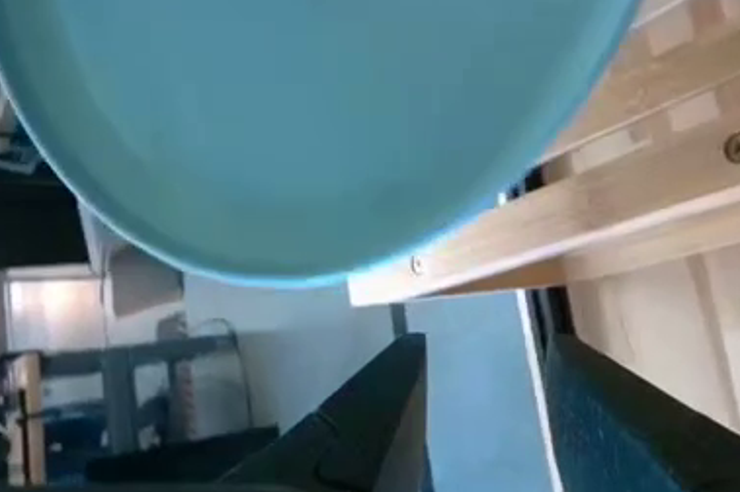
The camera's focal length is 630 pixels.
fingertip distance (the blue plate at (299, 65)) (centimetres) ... 9
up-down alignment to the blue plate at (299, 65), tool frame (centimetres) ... 5 up
